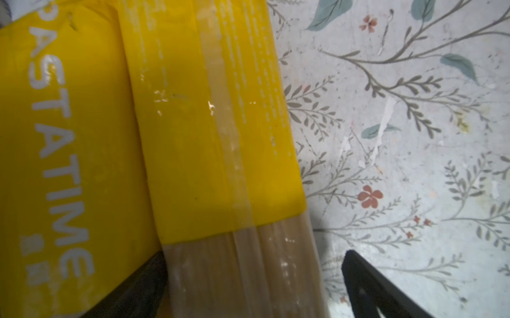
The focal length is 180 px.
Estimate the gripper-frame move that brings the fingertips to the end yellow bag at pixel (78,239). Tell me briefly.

Go 8.2 cm to the left, 1.9 cm up and 0.4 cm back.

